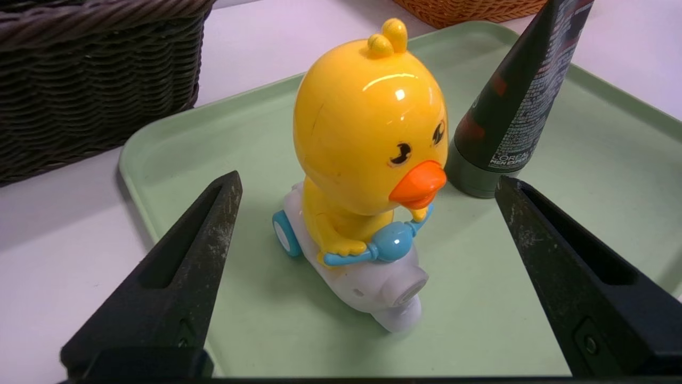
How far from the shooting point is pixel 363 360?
6.25 inches

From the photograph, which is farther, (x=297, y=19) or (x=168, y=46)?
(x=297, y=19)

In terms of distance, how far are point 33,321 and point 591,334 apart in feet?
0.71

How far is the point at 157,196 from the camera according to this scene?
0.672 ft

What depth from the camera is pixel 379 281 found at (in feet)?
0.46

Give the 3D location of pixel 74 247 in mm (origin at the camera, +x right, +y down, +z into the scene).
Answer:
(-143, 28, 184)

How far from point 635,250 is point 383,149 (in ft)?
0.68

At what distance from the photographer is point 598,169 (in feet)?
0.83

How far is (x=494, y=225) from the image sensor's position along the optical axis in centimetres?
21.2

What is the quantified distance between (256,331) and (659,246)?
0.25 meters

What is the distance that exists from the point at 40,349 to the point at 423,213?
0.18 meters

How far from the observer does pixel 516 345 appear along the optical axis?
0.17 metres

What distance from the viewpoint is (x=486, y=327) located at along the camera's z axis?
173mm

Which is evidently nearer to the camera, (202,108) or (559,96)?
(202,108)

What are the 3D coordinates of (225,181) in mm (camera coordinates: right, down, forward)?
(-37, -4, 112)

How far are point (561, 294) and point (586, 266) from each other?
0.01m

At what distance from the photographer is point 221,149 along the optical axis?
9.18 inches

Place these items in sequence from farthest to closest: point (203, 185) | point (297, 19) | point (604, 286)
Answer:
point (297, 19) → point (203, 185) → point (604, 286)

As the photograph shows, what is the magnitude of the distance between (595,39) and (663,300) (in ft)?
1.46

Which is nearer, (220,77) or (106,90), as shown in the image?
(106,90)

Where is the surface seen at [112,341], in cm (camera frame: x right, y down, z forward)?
(-4.1, 2.6, 6.1)

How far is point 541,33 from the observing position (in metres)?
0.14

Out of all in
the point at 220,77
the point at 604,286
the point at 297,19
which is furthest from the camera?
the point at 297,19
